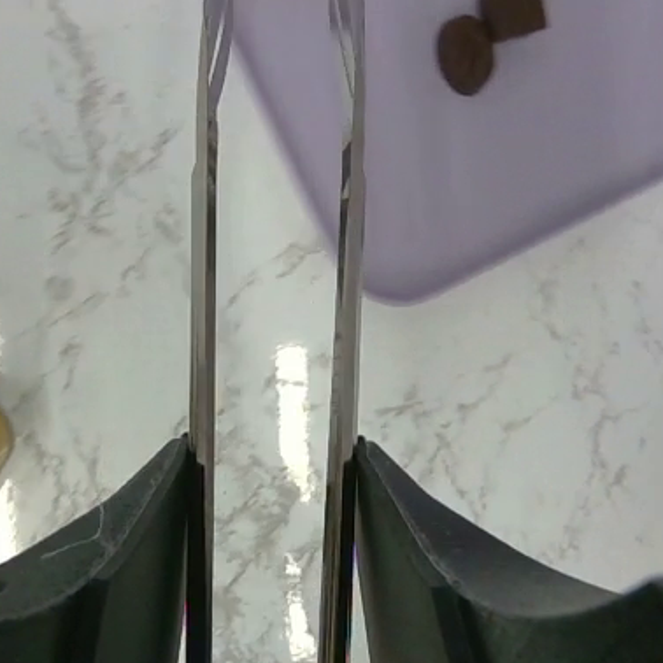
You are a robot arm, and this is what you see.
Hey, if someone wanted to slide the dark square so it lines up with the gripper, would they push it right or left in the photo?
left
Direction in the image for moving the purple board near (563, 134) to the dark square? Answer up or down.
up
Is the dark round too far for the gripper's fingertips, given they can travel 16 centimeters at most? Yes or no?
yes
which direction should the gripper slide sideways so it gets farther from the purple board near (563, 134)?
left
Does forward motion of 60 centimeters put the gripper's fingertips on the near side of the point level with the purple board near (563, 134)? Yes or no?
no
